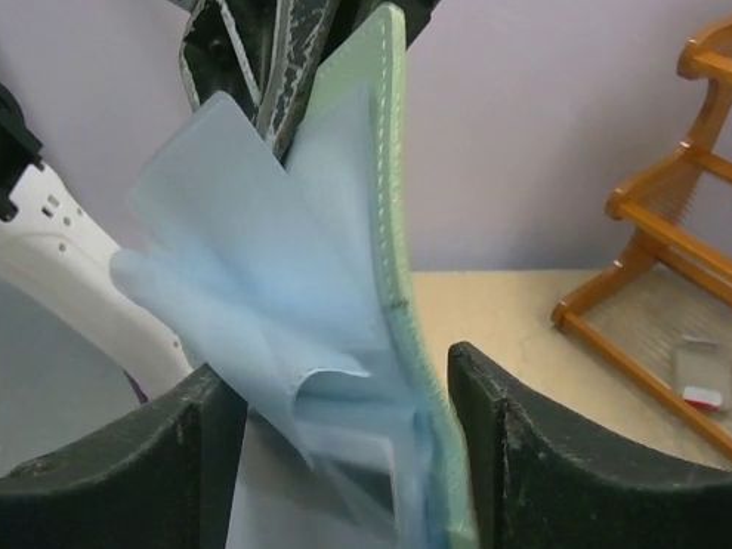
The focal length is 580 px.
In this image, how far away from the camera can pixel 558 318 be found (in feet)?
2.12

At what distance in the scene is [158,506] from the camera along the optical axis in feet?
0.26

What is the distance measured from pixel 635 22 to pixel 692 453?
0.41m

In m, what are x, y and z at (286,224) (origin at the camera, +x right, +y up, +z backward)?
(-0.017, 0.010, -0.120)

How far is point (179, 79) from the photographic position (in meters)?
0.60

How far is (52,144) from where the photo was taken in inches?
25.97

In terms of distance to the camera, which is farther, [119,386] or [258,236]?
[119,386]

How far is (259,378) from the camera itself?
11.4cm

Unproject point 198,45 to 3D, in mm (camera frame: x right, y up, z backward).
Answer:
(-50, 68, -173)

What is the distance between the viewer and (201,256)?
128mm

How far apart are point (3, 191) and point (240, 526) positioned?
10.85 inches

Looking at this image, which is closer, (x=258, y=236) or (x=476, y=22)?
(x=258, y=236)

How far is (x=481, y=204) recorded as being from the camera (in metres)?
0.70

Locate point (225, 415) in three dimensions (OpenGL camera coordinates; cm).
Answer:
(-2.9, -2.9, -11.9)

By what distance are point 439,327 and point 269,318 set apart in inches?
22.25

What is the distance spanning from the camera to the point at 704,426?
54.1cm

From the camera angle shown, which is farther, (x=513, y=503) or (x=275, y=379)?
(x=275, y=379)

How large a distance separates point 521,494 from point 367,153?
2.51 inches

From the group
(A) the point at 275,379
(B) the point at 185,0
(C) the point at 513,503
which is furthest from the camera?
(B) the point at 185,0

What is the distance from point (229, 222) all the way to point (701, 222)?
61.0 cm

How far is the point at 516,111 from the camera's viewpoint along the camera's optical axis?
620 millimetres

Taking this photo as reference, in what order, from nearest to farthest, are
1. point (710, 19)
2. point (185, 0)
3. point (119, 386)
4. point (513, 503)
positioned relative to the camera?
point (513, 503) → point (185, 0) → point (710, 19) → point (119, 386)

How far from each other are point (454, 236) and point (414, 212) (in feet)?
0.21
